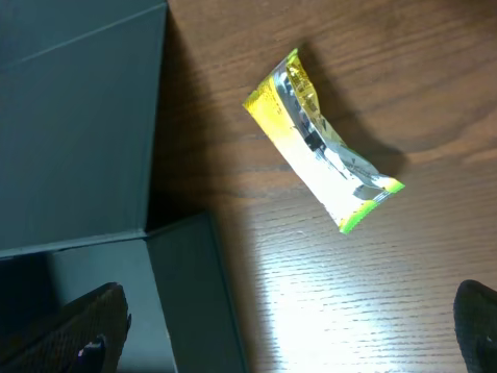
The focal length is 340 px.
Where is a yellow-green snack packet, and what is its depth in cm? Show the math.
Position in the image: (349, 187)
Opposite edges: (268, 76), (372, 209)
Size in the image = sqrt((372 - 268)^2 + (209 - 76)^2) = 169 px
Physical size ≈ 11.0 cm
Distance = focal length * physical size / size in the image = 340 * 11.0 / 169 = 22.1 cm
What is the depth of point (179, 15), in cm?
26.2
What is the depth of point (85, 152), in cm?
24.3
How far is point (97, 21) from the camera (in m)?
0.282
